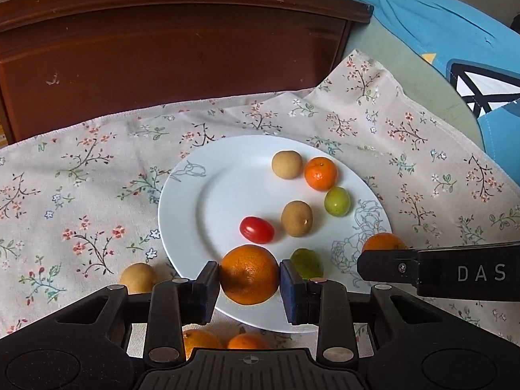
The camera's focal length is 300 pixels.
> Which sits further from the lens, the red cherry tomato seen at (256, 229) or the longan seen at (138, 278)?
the red cherry tomato
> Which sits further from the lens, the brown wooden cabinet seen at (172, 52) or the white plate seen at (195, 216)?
the brown wooden cabinet
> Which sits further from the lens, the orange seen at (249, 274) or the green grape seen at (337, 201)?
the green grape
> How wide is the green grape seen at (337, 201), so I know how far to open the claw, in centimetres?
about 2.7cm
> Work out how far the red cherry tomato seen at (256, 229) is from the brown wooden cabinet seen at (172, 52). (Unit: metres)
about 0.207m
